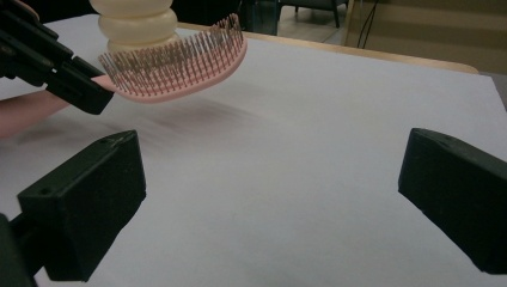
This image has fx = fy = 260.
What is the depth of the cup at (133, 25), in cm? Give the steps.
Physical span ≈ 9.6 cm
Endpoints: (99, 25), (176, 25)
Apparent span = 176 - 99 = 77 px
Distance = focal length · physical span / apparent span = 260 · 9.6 / 77 = 32.4 cm
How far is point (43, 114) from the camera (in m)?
0.210
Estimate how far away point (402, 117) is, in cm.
25.6
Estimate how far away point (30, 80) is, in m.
0.179
